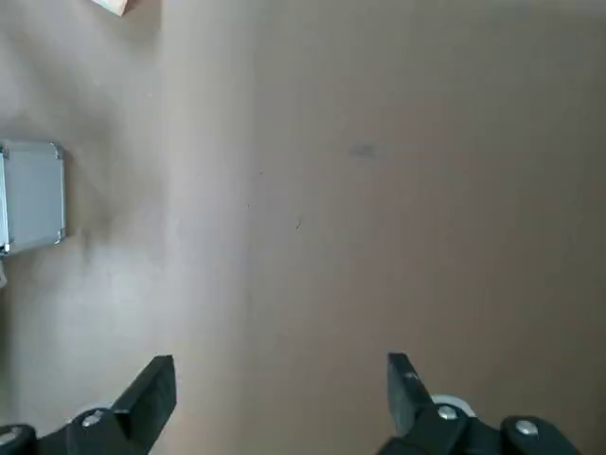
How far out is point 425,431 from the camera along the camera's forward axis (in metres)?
0.089

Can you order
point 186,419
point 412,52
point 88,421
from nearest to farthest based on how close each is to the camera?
point 88,421 → point 412,52 → point 186,419

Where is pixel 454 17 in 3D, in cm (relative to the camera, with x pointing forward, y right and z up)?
(52.1, 21.5, 30.3)

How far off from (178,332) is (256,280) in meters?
0.168

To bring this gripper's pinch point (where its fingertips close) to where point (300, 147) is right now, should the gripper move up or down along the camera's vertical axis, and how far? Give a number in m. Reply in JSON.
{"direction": "up", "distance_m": 0.180}

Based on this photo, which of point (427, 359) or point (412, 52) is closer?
point (412, 52)

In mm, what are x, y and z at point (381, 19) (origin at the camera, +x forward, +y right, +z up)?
(528, 112, 304)

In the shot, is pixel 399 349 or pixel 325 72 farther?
pixel 399 349

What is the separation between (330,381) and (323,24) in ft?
1.859

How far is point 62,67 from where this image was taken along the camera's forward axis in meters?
0.575

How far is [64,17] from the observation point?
563 millimetres

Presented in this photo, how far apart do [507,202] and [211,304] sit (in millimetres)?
498

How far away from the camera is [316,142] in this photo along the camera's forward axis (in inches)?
22.14

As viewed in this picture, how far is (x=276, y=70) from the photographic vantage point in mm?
550

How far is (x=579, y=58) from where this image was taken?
51.7 cm

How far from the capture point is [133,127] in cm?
58.1

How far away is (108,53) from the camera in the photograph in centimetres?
56.6

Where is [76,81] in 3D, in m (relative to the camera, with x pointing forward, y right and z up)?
(0.577, -0.362, 0.235)

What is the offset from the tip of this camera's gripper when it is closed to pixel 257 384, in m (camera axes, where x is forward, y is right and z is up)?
(0.477, -0.073, -0.214)

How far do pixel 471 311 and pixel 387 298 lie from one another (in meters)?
0.134

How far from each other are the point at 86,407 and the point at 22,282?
0.833ft

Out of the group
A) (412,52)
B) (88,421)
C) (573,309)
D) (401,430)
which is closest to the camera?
(88,421)

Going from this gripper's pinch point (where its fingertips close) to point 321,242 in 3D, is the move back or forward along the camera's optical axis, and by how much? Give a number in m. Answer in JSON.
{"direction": "forward", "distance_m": 0.430}

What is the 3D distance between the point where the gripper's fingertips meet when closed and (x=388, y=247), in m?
0.447

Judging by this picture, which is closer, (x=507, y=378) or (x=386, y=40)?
(x=386, y=40)

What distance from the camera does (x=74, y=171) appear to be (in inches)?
23.60

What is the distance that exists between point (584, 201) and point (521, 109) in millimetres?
170
